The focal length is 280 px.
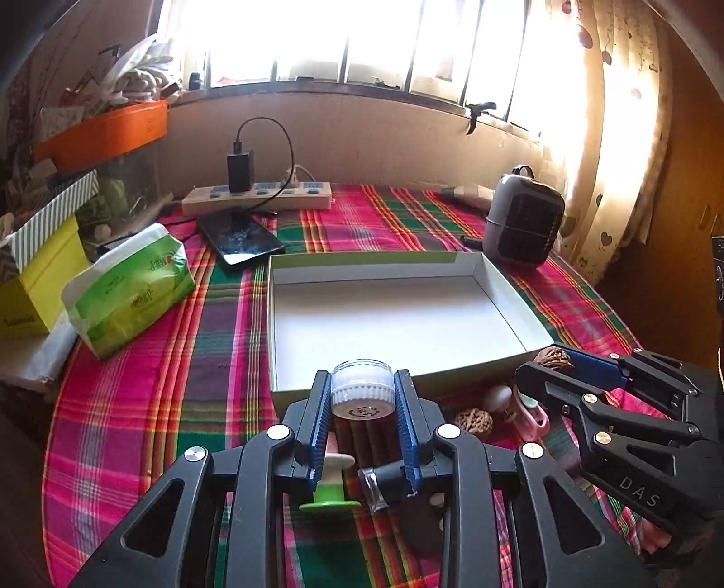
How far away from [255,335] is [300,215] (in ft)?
0.794

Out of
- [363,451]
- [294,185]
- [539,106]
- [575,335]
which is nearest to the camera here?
[363,451]

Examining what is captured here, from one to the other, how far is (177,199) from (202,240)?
22.8 cm

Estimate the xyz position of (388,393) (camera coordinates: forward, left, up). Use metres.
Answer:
(0.105, -0.011, -0.034)

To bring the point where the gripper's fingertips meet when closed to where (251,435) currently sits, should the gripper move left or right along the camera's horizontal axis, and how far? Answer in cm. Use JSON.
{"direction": "left", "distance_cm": 7.2}

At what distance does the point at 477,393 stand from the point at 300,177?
483 millimetres

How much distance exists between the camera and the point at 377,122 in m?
0.489

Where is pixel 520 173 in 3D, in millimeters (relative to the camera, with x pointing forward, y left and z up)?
(332, -236, 199)

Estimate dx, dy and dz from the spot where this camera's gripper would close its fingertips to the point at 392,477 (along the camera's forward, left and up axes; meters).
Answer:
(0.003, -0.017, -0.059)

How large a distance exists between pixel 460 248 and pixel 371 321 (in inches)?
8.32

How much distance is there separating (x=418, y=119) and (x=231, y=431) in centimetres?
63.0

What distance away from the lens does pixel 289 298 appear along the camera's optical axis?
259mm

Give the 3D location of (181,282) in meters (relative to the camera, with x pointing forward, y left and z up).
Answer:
(0.226, 0.172, 0.024)

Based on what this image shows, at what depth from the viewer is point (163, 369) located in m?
0.181

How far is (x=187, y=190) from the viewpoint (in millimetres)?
474

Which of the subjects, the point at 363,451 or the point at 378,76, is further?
the point at 378,76

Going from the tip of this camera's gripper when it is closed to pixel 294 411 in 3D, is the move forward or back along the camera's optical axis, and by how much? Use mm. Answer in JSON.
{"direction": "back", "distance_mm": 42}

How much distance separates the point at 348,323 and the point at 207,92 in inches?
21.38

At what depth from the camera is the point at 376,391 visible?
0.337 feet

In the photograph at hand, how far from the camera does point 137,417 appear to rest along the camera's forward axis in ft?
0.478

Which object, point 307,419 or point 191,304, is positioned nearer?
point 307,419

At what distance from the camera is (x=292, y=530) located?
11.9cm

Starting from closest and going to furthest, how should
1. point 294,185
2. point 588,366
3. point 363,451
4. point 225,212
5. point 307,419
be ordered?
point 307,419
point 588,366
point 363,451
point 225,212
point 294,185

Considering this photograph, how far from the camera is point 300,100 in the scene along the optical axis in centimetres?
42.9

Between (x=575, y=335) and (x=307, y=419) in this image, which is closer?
(x=307, y=419)

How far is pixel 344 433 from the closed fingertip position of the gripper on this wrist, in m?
0.065

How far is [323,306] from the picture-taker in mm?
256
